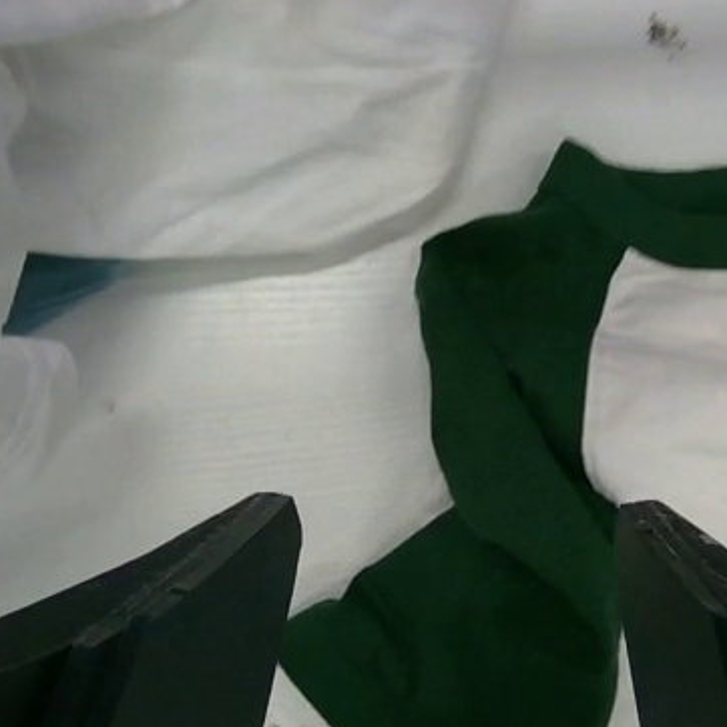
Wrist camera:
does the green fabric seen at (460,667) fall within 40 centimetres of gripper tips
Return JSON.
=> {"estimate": true}
